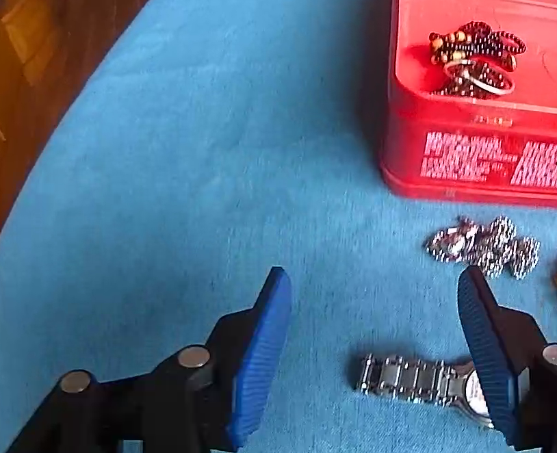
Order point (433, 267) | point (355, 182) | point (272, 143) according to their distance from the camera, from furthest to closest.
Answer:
point (272, 143) → point (355, 182) → point (433, 267)

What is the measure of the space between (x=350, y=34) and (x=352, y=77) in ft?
0.167

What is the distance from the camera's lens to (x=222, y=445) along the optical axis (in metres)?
0.073

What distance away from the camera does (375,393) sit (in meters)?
0.154

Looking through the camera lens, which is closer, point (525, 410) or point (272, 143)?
point (525, 410)

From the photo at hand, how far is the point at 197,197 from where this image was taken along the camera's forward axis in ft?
0.727

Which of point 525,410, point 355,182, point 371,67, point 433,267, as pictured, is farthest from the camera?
point 371,67

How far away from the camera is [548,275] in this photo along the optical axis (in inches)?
6.52

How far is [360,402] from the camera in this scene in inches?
6.16

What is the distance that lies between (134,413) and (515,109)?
15.7 cm

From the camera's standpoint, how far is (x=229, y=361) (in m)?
0.083

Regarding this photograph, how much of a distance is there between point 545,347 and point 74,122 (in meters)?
0.303

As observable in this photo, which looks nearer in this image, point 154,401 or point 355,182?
point 154,401

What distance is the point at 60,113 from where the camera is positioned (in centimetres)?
116.1

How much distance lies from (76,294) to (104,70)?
0.188 meters

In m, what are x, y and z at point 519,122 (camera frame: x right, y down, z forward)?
(0.094, -0.040, 0.142)

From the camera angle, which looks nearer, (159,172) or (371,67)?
(159,172)

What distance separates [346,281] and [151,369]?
0.098 m

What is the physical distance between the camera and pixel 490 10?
11.02 inches

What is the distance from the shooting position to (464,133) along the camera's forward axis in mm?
155

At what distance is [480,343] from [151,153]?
0.692ft

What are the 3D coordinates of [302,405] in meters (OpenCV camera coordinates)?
(0.006, 0.073, 0.160)

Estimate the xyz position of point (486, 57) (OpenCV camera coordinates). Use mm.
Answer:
(140, -115, 245)
